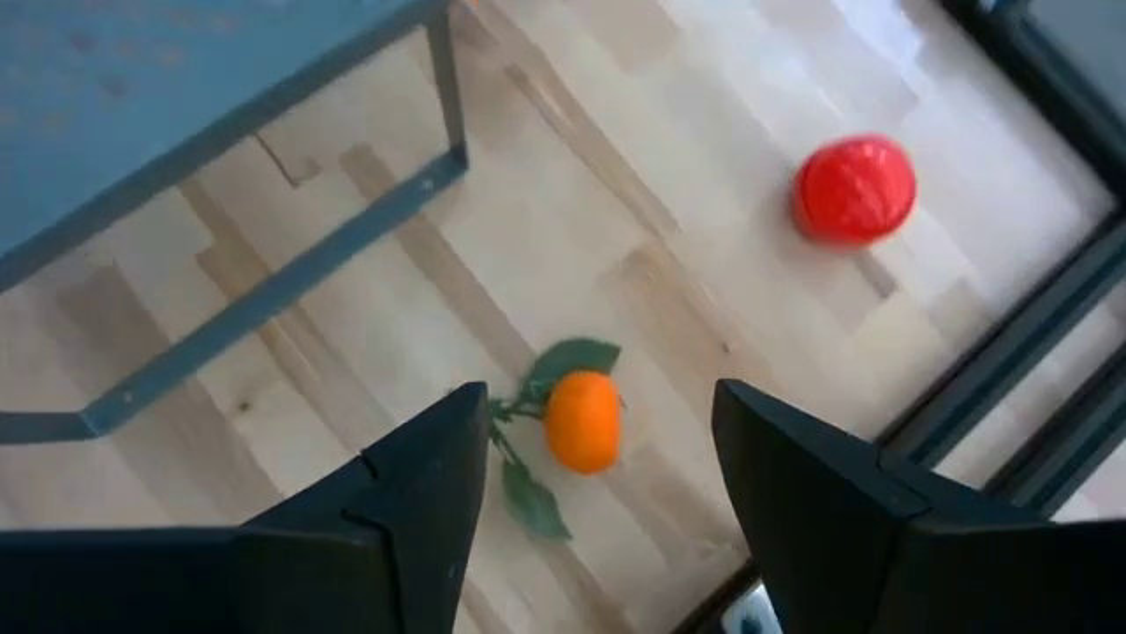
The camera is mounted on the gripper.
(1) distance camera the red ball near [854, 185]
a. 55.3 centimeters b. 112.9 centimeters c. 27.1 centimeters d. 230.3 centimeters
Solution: c
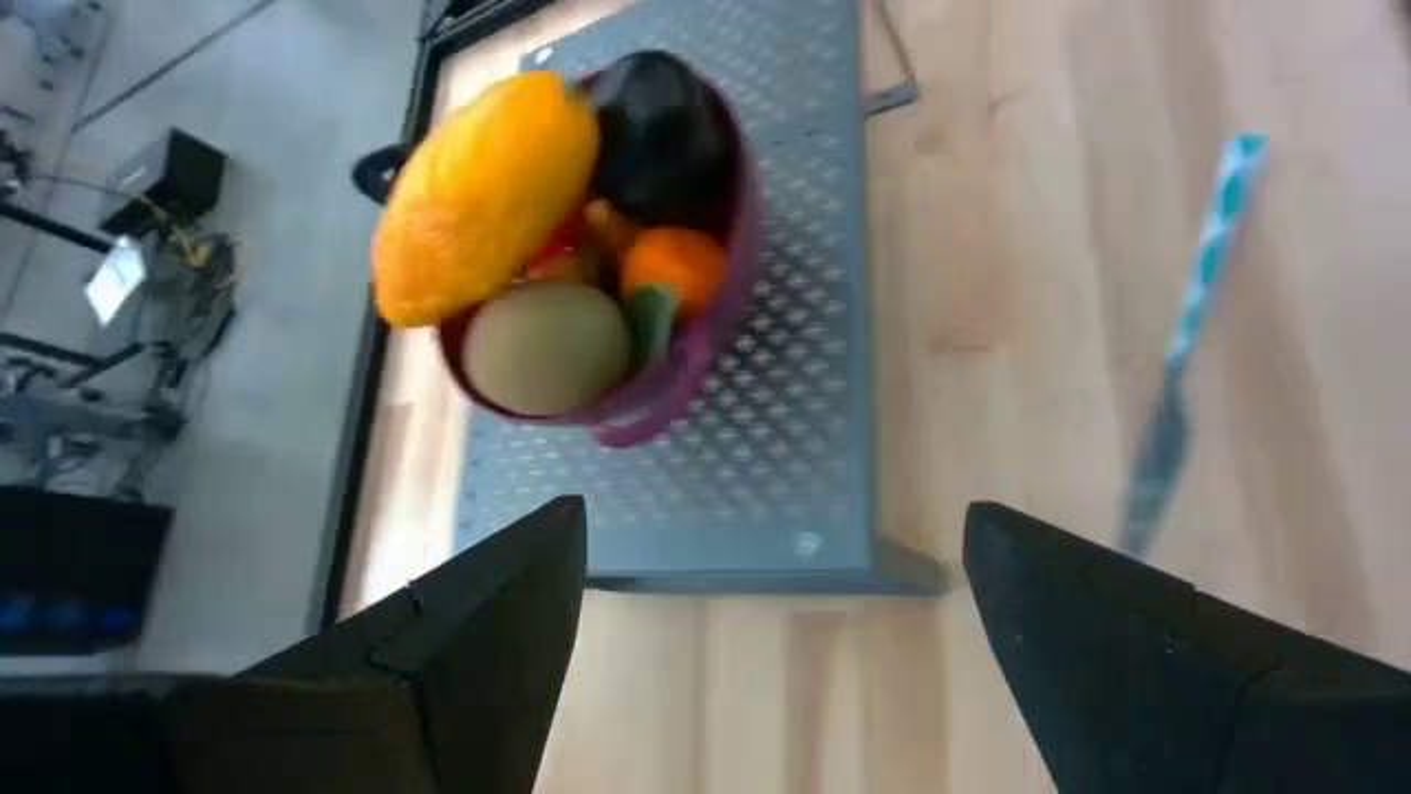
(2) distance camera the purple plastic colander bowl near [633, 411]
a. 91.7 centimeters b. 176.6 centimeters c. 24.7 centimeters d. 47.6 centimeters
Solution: c
